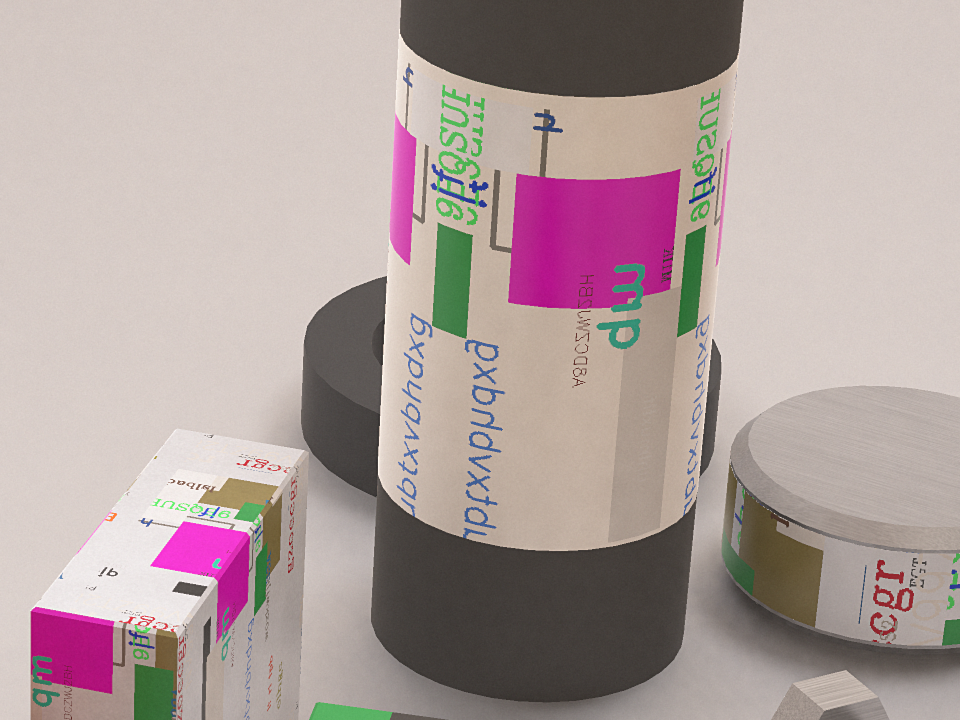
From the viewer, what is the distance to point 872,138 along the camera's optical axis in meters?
1.126

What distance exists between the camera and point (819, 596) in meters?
0.810

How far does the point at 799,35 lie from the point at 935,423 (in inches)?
15.27

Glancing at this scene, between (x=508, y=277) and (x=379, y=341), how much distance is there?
179 millimetres

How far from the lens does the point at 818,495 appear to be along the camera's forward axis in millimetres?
811

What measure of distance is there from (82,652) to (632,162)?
16.2 centimetres

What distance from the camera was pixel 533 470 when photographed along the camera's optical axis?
759mm

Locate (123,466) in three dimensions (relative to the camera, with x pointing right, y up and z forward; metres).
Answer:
(-0.093, -0.028, 0.881)

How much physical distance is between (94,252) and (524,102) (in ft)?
1.013

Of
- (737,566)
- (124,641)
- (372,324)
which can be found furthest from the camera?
(372,324)

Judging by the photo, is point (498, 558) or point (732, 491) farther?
point (732, 491)

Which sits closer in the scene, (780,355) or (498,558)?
(498,558)

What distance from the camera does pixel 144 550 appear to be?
69.3cm

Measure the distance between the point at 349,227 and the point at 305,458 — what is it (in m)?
0.303

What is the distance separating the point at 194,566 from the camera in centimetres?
68.8

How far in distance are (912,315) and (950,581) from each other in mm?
206

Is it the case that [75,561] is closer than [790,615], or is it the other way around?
[75,561]

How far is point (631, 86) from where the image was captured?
0.722m

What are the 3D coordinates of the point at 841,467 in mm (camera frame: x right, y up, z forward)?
(88, -26, 825)

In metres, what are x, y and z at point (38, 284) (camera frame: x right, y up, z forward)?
(-0.128, 0.022, 0.981)

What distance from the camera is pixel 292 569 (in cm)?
74.1

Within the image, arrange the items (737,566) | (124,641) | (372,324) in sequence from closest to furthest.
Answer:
(124,641) → (737,566) → (372,324)

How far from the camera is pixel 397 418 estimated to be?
0.776 meters
